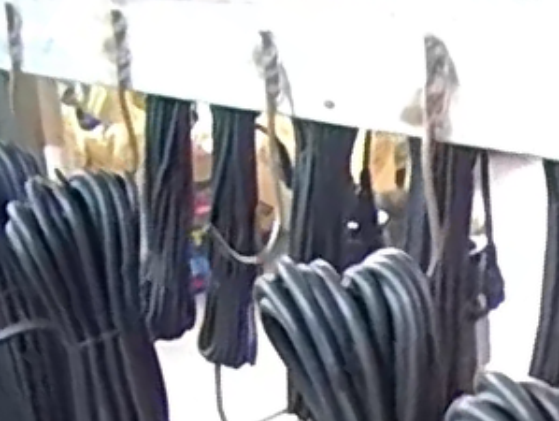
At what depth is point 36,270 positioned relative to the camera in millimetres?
600

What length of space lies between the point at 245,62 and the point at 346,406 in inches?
7.65

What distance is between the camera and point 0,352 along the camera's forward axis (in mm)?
643

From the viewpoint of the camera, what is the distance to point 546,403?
14.66 inches

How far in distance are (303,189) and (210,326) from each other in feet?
0.677

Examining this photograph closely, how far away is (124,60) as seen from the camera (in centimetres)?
59.4

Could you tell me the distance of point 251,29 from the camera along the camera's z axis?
535 mm

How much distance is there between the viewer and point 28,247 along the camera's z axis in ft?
1.934

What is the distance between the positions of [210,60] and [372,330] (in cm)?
19.1

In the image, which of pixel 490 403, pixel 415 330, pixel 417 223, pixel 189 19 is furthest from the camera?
pixel 417 223

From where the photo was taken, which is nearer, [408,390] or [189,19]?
[408,390]

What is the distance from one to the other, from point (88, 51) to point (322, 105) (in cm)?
23.1

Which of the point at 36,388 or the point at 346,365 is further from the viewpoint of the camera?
the point at 36,388

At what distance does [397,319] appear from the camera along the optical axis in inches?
17.50

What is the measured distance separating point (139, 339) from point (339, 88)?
0.733 feet

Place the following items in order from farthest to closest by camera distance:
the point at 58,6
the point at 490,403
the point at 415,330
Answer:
the point at 58,6 → the point at 415,330 → the point at 490,403

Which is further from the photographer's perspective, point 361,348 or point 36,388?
point 36,388

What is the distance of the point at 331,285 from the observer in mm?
461

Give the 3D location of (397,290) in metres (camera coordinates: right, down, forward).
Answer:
(0.049, 0.033, 0.447)

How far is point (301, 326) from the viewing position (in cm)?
44.7

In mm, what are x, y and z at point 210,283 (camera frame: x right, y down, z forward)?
(-69, 72, 1063)

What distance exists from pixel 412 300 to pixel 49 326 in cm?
26.5

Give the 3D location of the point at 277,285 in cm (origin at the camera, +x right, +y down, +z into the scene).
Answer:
(-0.1, 3.1, 44.7)
